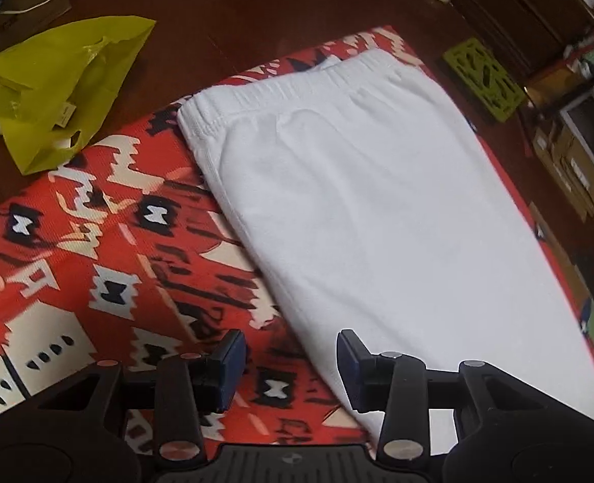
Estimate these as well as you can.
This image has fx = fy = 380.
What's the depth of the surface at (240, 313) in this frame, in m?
About 0.224 meters
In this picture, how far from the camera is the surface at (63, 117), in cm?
About 66.0 centimeters
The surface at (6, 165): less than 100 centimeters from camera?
Yes
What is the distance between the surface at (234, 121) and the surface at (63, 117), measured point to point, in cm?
About 66.9 centimeters
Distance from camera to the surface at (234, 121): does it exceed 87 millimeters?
Yes
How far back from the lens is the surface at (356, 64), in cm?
About 27.0 centimeters
